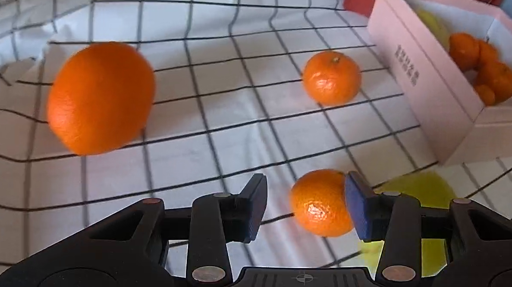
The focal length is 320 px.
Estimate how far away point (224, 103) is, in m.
0.25
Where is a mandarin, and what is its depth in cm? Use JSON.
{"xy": [322, 202], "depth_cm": 16.6}
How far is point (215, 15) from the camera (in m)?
0.29
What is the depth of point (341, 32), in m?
0.36
